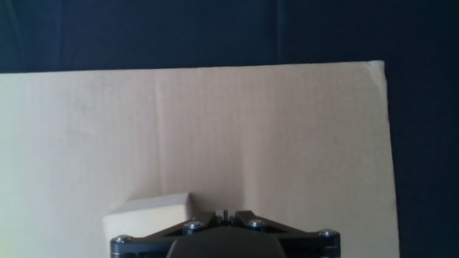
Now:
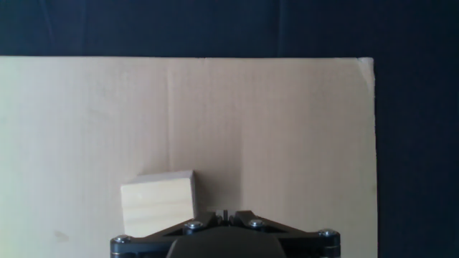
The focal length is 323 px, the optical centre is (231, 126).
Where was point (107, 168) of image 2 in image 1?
[89, 195]
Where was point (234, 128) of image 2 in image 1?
[232, 144]
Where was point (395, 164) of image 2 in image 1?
[414, 176]
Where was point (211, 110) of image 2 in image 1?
[207, 125]
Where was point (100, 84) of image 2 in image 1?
[80, 100]
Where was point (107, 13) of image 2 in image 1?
[86, 22]
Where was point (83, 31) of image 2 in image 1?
[59, 43]
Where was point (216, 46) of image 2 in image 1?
[209, 54]
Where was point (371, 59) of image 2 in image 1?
[382, 62]
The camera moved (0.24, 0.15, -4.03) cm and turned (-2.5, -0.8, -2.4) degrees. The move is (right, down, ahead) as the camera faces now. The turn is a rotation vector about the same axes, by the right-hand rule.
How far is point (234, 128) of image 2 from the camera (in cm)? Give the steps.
Same point in image 1: (232, 144)
Lens distortion: small
Corrected for the turn = (232, 144) rotated by (2.5, 0.8, 2.4) degrees = (236, 130)
Parallax in x = 236 - 234 = 2 px, too small to triangulate
Depth ~ 36.4 cm
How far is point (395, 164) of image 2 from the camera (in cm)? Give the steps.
Same point in image 1: (414, 176)
Lens distortion: small
Corrected for the turn = (414, 176) rotated by (2.5, 0.8, 2.4) degrees = (417, 170)
Parallax in x = 417 - 395 = 22 px
Pixels from centre = 417 - 231 = 186 px
Depth = (focal length * move right - pixels from centre * move ahead) / parallax = (323 * 0.24 - 186 * (-4.03)) / 22 = (77.52 - (-749.58)) / 22 = 827.1 / 22 = 37.6 cm
